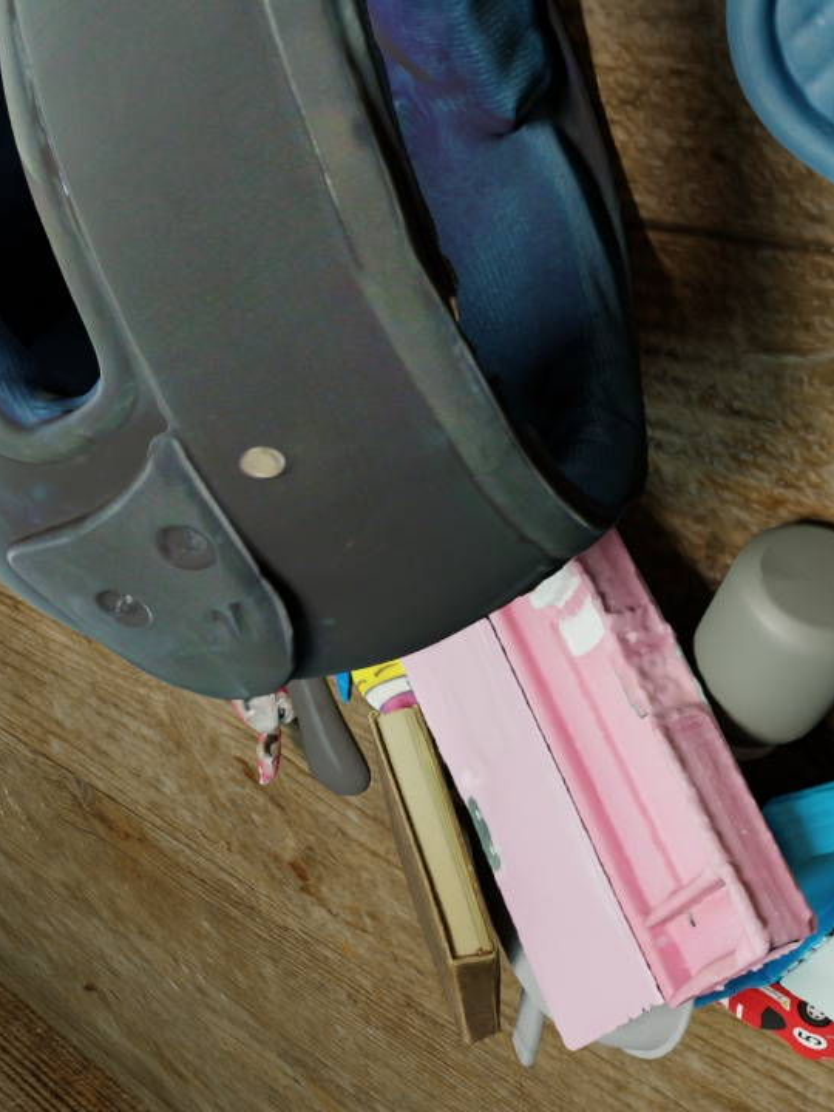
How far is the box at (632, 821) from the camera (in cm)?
62.6
